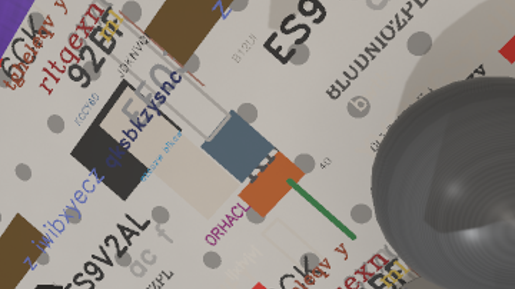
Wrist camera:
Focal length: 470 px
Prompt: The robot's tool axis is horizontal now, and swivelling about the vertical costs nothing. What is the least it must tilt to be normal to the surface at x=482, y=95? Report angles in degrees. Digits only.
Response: 22

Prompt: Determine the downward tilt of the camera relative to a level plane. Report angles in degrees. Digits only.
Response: 73

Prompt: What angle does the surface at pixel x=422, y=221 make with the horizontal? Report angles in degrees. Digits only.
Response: 38

